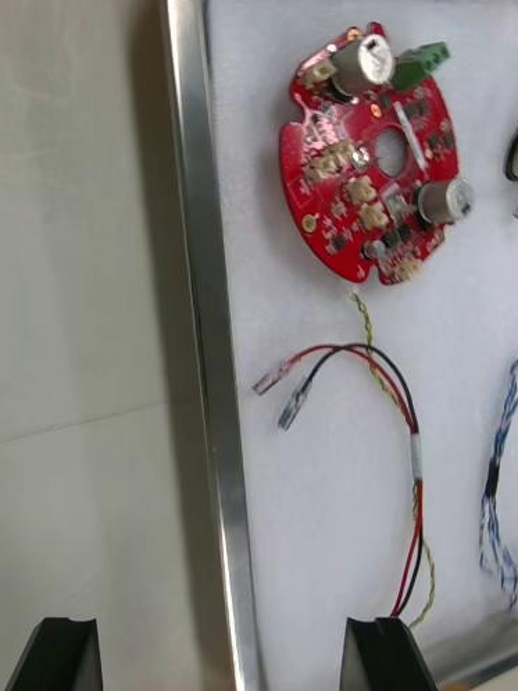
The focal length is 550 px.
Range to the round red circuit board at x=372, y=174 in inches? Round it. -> 9 in
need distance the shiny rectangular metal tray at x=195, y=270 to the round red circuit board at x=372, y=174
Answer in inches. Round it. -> 4 in
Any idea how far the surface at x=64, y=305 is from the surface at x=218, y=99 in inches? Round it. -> 4 in
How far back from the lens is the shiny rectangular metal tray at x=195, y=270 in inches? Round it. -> 7 in
